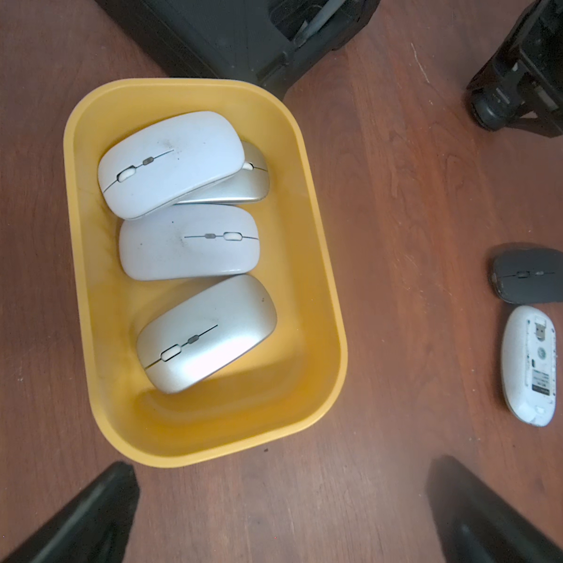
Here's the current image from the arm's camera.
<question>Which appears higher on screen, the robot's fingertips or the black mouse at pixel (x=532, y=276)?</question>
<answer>The black mouse at pixel (x=532, y=276)</answer>
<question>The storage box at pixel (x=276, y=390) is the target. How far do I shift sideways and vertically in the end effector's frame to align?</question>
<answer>Left by 0.9 centimetres and down by 10.5 centimetres</answer>
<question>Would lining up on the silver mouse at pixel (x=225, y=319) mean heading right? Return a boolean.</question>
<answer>False</answer>
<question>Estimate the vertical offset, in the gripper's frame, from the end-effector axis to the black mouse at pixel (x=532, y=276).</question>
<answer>Down by 5.7 centimetres</answer>
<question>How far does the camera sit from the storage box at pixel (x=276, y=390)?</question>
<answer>About 26.9 centimetres</answer>
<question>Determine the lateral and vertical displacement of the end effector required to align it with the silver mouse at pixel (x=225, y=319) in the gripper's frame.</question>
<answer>Left by 4.7 centimetres and down by 4.2 centimetres</answer>
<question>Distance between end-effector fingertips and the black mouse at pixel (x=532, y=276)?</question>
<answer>About 37.7 centimetres</answer>
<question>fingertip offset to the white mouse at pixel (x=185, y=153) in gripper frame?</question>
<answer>Left by 7.5 centimetres, up by 6.7 centimetres and forward by 19.0 centimetres</answer>
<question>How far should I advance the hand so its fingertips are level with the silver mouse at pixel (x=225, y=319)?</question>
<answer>About 14.6 centimetres</answer>
